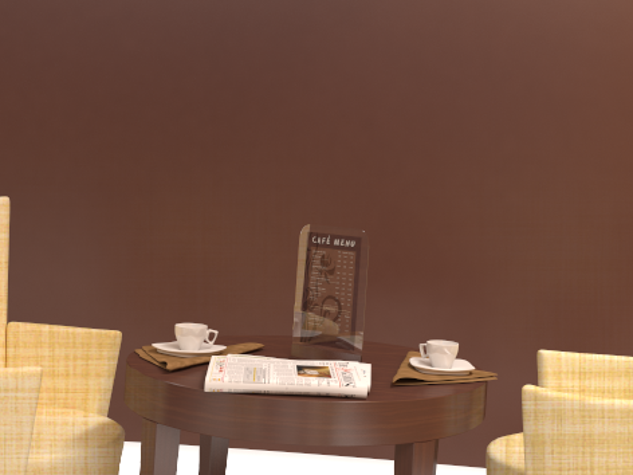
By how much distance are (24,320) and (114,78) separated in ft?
3.08

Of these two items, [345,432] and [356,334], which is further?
[356,334]

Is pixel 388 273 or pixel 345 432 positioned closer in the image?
pixel 345 432

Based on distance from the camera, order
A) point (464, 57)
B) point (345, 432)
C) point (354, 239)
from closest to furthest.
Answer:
point (345, 432) < point (354, 239) < point (464, 57)

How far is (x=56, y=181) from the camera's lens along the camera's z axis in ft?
14.6

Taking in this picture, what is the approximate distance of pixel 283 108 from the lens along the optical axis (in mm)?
4375

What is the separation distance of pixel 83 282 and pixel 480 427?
60.6 inches

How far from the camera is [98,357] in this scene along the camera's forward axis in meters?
3.30

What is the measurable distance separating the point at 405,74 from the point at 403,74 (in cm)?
1

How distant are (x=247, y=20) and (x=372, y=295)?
3.64ft

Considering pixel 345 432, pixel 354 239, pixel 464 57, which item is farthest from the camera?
pixel 464 57

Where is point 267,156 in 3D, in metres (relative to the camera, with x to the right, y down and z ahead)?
(-0.18, -0.30, 4.39)

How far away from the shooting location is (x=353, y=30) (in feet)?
14.2

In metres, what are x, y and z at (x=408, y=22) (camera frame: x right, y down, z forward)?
(0.33, -0.79, 4.30)

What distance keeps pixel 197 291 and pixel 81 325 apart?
0.44 meters

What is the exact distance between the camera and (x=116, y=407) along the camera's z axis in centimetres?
449

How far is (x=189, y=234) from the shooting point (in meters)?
4.43

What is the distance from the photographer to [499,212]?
4288mm

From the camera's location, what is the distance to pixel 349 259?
9.63 feet

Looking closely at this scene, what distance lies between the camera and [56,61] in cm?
441

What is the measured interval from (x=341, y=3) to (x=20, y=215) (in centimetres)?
140

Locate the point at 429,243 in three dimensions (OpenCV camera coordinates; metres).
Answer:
(0.41, 0.02, 4.34)

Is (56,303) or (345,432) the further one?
(56,303)
